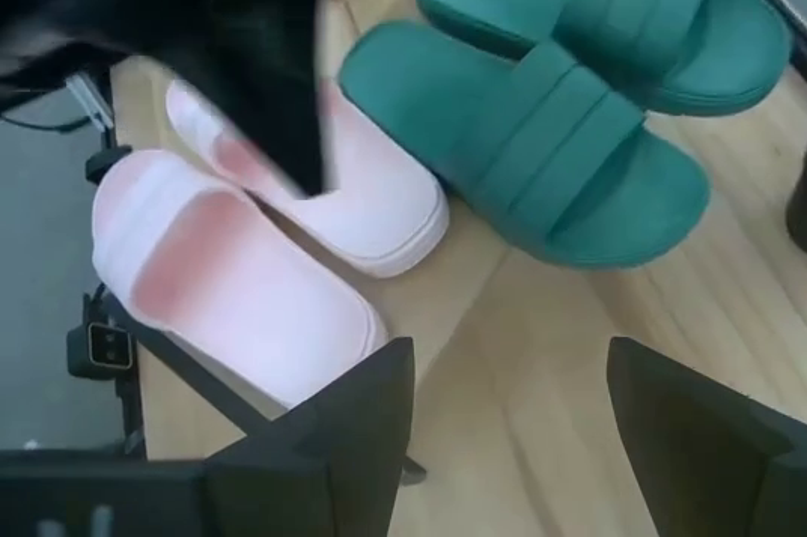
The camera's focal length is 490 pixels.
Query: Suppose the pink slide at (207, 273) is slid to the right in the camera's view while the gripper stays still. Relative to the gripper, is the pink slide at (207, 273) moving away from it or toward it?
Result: Toward it.
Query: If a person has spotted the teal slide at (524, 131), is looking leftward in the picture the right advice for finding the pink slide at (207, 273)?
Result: Yes.
